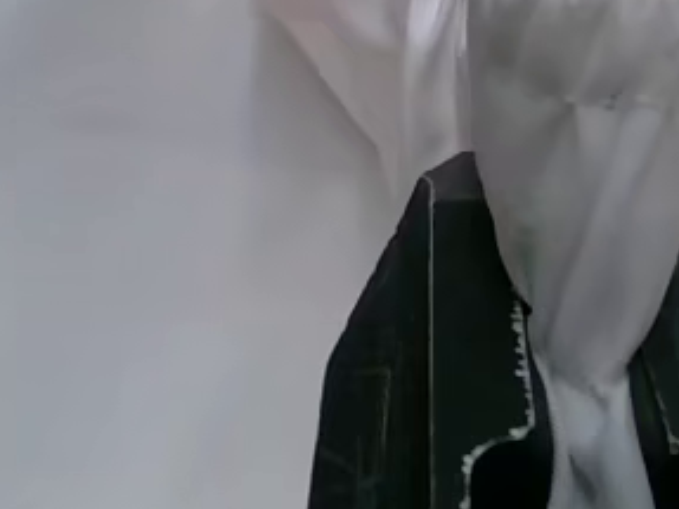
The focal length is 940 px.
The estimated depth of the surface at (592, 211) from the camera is 6.1 cm.
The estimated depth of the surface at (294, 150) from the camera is 22.8 cm.
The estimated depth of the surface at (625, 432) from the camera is 6.1 cm.
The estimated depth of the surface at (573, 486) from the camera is 6.3 cm.
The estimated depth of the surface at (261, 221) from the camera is 22.1 cm.
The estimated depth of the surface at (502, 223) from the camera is 6.5 cm.
